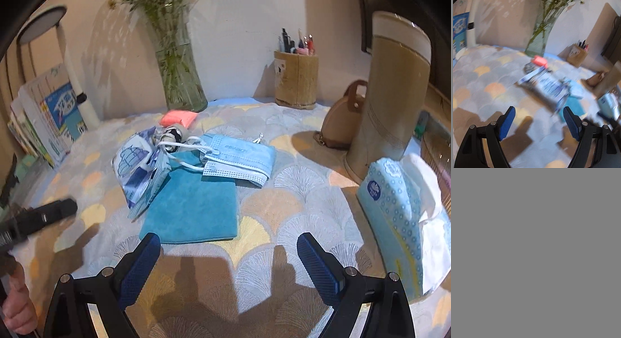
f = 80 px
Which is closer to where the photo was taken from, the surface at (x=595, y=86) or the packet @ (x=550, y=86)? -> packet @ (x=550, y=86)
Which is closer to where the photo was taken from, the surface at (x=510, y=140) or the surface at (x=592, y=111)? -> surface at (x=510, y=140)
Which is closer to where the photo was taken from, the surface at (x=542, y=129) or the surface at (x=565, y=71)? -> surface at (x=542, y=129)
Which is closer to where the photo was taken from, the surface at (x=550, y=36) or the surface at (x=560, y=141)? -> surface at (x=560, y=141)
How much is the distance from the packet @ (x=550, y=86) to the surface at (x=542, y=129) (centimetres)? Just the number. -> 9.9
